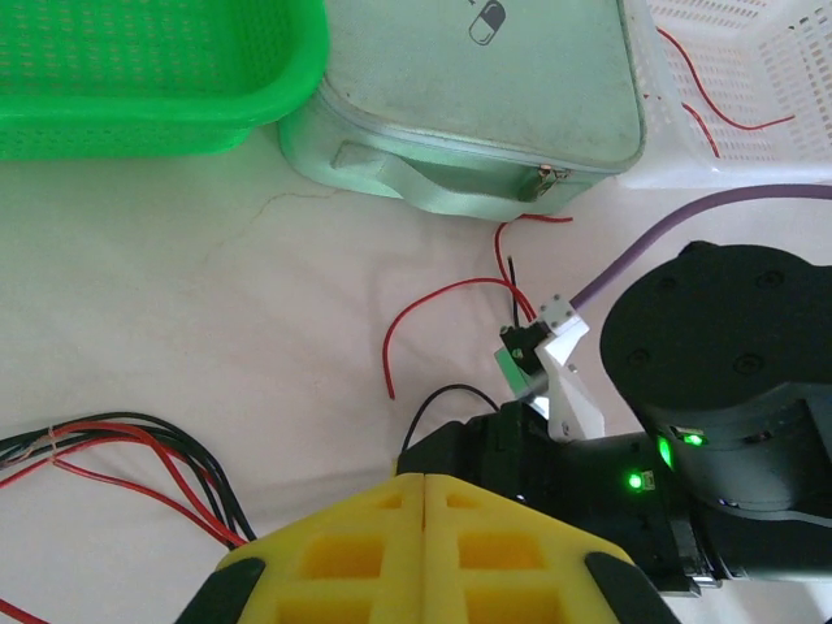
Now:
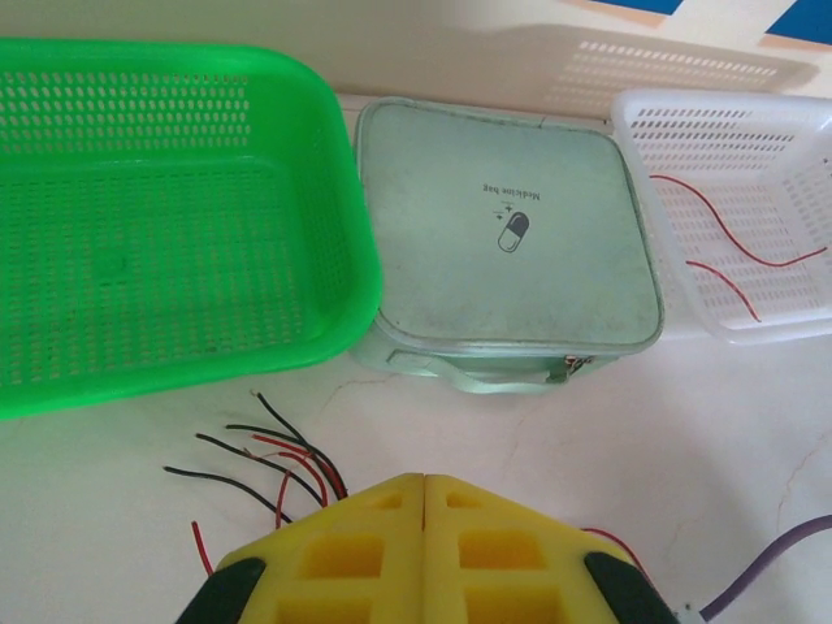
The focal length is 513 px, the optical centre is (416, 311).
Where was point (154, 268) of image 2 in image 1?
[23, 23]
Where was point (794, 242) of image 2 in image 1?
[763, 110]
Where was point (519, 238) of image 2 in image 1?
[493, 31]
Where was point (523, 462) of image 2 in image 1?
[481, 298]
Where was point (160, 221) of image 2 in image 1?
out of view
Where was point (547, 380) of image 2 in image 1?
[516, 196]
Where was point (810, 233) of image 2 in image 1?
[779, 100]
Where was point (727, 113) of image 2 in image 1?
out of view
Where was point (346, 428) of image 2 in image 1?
[281, 244]
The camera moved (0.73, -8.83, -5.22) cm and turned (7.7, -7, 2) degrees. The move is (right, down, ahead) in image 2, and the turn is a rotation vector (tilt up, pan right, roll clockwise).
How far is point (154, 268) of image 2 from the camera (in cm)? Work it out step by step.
Same point in image 1: (23, 23)
Lens distortion: small
Without the rotation = (23, 23) rotated by (-7.7, 7, -2) degrees = (126, 136)
Disparity in y = 136 - 268 = -132 px
Pixels from centre = 136 - 311 = -175 px
Depth = (focal length * move down - pixels from centre * move ahead) / disparity = (513 * (-8.83) - (-175) * (-5.22)) / (-132) = (-4529.79 - 913.5) / (-132) = -5443.29 / (-132) = 41.2 cm
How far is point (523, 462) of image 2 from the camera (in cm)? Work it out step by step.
Same point in image 1: (481, 298)
Lens distortion: small
Without the rotation = (481, 298) rotated by (-7.7, 7, -2) degrees = (547, 364)
Disparity in y = 364 - 462 = -98 px
Pixels from centre = 364 - 311 = 53 px
Depth = (focal length * move down - pixels from centre * move ahead) / disparity = (513 * (-8.83) - 53 * (-5.22)) / (-98) = (-4529.79 - (-276.66)) / (-98) = -4253.13 / (-98) = 43.4 cm
